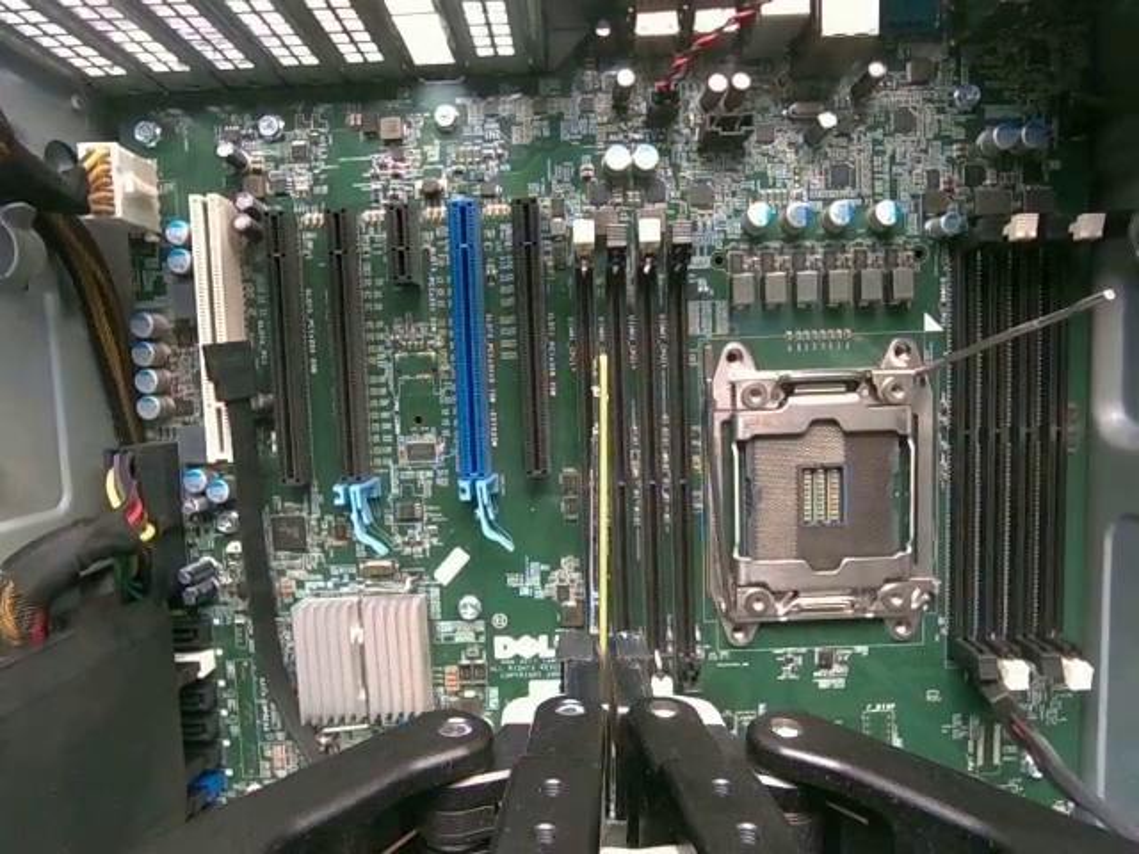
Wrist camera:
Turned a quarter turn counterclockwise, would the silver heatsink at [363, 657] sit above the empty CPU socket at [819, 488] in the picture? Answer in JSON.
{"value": "no"}

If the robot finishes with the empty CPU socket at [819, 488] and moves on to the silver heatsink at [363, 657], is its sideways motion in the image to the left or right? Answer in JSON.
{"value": "left"}

